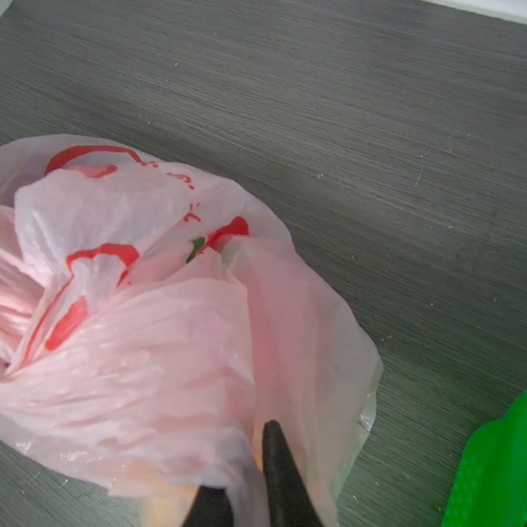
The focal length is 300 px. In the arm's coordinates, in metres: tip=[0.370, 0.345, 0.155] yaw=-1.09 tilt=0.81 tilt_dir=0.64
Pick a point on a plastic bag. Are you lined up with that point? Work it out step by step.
Plastic bag: at (110, 302)
Going straight down, the gripper lands at: (261, 433)
Error right in the image ≈ -0.049 m
Error up in the image ≈ 0.037 m
Image right, in the arm's axes = (cos(yaw), sin(yaw)) = (cos(-1.09), sin(-1.09)) = (0.462, -0.887)
Image up, in the arm's axes = (-sin(yaw), cos(yaw)) = (0.887, 0.462)
Move = error right × image right + error up × image up = -0.049 × (0.462, -0.887) + 0.037 × (0.887, 0.462) = (0.010, 0.061) m
Goal = tip + move = (0.370, 0.345) + (0.010, 0.061) = (0.380, 0.406) m
Distance to move = √(0.010² + 0.061²) = 0.062 m
Lined up (within 0.02 m)? 0.062 ≥ 0.02, so no
